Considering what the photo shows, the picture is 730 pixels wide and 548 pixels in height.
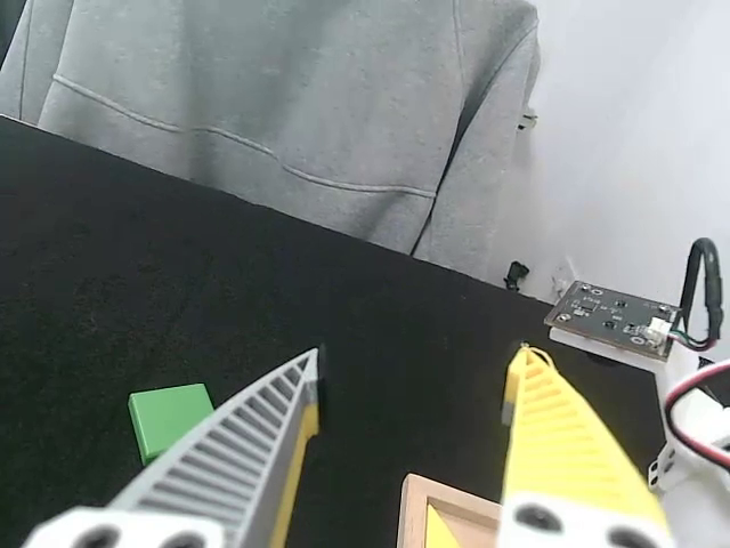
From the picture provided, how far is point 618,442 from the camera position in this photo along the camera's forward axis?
0.350 metres

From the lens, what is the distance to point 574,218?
1.093m

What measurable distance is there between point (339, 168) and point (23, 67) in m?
0.310

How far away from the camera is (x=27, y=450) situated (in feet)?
0.701

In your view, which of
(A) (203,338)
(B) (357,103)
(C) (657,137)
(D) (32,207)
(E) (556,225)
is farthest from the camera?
(E) (556,225)

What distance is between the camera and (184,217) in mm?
385

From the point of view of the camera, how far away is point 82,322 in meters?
0.276

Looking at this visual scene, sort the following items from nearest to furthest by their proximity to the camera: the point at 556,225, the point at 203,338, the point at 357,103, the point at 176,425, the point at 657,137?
the point at 176,425 → the point at 203,338 → the point at 357,103 → the point at 657,137 → the point at 556,225

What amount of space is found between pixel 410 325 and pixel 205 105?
0.276 metres

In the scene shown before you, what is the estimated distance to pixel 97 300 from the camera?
0.292m

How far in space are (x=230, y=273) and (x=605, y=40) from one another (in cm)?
103.4

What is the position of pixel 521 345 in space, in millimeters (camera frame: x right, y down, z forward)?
(131, 60, 402)

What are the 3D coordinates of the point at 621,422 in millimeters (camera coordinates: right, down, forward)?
(189, 109, 367)

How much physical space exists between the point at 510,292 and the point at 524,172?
82.3 cm

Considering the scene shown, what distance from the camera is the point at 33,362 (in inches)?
9.75

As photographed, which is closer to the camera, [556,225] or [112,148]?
[112,148]

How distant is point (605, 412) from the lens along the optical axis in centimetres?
37.1

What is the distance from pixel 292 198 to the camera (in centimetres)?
51.2

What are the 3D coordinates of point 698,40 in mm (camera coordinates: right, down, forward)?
(606, -399, 906)

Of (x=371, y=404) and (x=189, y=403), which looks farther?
(x=371, y=404)

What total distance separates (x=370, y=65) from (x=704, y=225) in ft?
2.046

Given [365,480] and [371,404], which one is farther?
[371,404]

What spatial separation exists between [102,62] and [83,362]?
30.3 centimetres
